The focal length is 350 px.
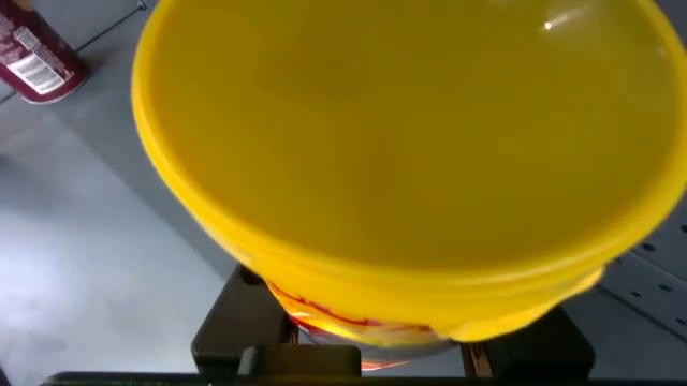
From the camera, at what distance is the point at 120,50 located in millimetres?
374

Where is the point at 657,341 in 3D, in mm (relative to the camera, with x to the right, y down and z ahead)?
(191, 90, 210)

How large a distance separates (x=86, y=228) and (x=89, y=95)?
0.150 m

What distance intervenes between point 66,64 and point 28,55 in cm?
2.8

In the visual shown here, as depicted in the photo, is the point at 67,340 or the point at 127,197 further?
the point at 127,197

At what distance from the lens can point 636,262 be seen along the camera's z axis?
19.5 cm

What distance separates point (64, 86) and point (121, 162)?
4.12 inches

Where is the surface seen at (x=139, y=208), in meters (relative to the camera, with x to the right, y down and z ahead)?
(-0.161, 0.012, 0.281)

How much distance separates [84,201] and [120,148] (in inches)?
2.14

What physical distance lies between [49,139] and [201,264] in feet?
0.678

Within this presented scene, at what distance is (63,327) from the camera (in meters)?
0.240

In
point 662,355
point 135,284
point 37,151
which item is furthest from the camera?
point 37,151

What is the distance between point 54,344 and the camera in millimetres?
235

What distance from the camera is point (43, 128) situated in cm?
33.0

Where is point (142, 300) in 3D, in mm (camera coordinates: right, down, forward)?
(-138, 76, 245)

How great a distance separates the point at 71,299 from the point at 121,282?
0.117 feet

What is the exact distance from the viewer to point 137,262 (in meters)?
0.259

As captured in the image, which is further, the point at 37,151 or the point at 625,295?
the point at 37,151

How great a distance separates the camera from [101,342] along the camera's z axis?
23.3cm

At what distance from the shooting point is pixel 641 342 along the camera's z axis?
21.1 centimetres

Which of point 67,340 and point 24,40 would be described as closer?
point 67,340

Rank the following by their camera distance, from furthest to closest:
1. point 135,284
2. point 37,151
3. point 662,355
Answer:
point 37,151, point 135,284, point 662,355

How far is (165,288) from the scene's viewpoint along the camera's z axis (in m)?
0.248
